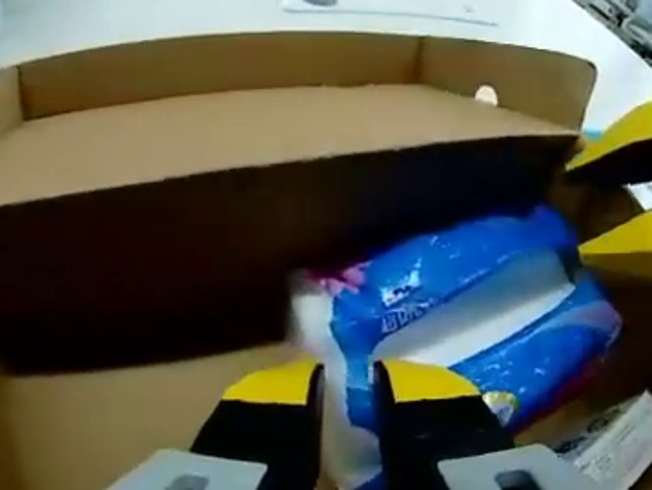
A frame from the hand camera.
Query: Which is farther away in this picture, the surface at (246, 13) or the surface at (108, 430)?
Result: The surface at (246, 13)
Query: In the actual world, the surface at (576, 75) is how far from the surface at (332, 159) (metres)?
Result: 0.14 m
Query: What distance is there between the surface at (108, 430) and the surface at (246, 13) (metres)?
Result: 0.37 m
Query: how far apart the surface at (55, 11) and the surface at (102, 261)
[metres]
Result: 0.42 m
